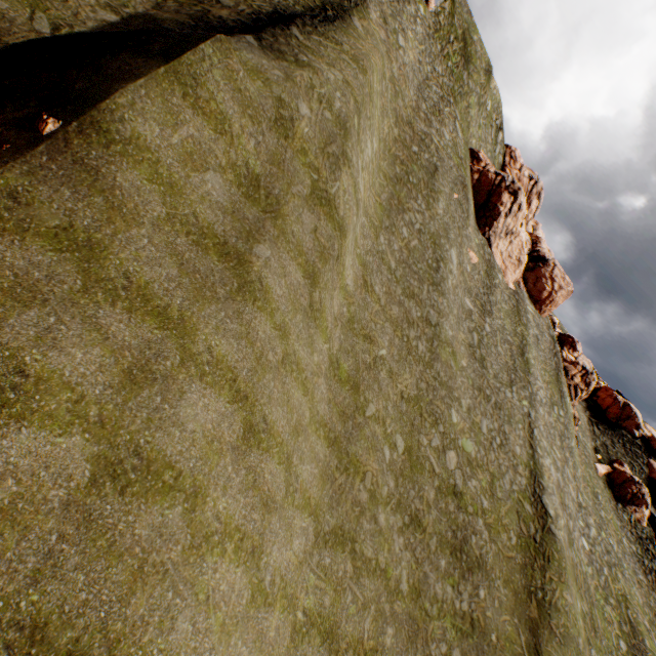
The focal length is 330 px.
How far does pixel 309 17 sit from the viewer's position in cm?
1989

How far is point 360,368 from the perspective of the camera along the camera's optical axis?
750 inches

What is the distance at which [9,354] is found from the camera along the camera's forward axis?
6.93 metres

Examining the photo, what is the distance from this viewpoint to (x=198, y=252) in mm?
10781

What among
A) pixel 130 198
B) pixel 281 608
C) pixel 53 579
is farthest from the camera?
pixel 281 608

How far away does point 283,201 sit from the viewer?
13844 millimetres

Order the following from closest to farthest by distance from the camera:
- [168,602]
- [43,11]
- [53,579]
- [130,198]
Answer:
[53,579]
[168,602]
[130,198]
[43,11]

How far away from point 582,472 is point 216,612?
163 ft

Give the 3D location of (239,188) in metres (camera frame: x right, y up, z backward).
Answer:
(-3.40, 5.37, -12.59)

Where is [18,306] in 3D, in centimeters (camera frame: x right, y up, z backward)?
(-691, 47, -733)

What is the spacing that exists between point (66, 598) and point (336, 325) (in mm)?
13577

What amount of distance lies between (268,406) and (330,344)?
5.94m

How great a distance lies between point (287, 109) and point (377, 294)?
464 inches

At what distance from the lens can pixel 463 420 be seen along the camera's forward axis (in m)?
25.9

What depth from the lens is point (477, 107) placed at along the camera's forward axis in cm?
4678

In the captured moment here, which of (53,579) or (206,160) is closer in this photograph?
(53,579)

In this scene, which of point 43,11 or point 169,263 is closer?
point 169,263

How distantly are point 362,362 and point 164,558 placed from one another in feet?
43.6

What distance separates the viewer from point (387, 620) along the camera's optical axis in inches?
631

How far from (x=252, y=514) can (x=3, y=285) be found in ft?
29.8

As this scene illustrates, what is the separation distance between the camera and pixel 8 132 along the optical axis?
28.5 feet

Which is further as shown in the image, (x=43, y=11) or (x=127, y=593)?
(x=43, y=11)

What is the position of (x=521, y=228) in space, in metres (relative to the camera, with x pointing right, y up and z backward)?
(26.80, 13.86, -45.50)
